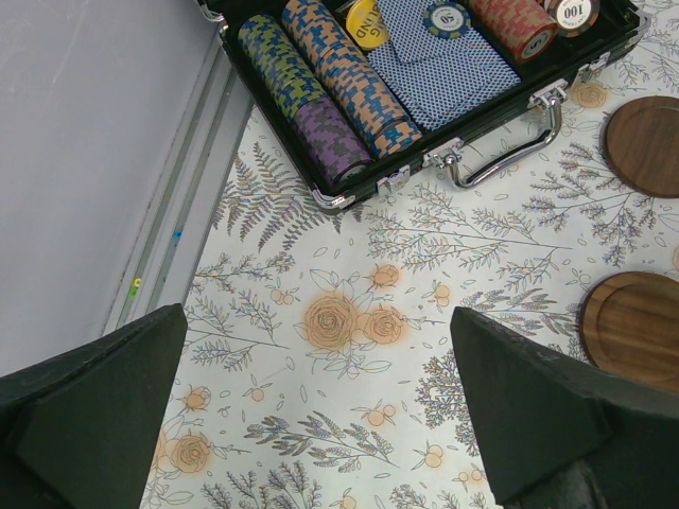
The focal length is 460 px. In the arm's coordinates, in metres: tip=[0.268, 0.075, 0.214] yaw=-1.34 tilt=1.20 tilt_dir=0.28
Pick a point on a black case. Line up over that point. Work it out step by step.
Black case: pixel (574, 57)
Going straight down, the gripper lands at: (348, 371)
Error right in the picture ≈ 0.180 m
Error up in the picture ≈ 0.231 m
Picture right, in the arm's axes = (cos(yaw), sin(yaw)) = (cos(-1.34), sin(-1.34)) = (0.229, -0.973)
Picture up, in the arm's axes = (-sin(yaw), cos(yaw)) = (0.973, 0.229)
Move = error right × picture right + error up × picture up = 0.180 × (0.229, -0.973) + 0.231 × (0.973, 0.229) = (0.266, -0.122) m
New position = tip + move = (0.268, 0.075) + (0.266, -0.122) = (0.534, -0.047) m
Distance to move = √(0.266² + (-0.122)²) = 0.293 m
Already lined up (within 0.02 m)? 0.293 ≥ 0.02, so no
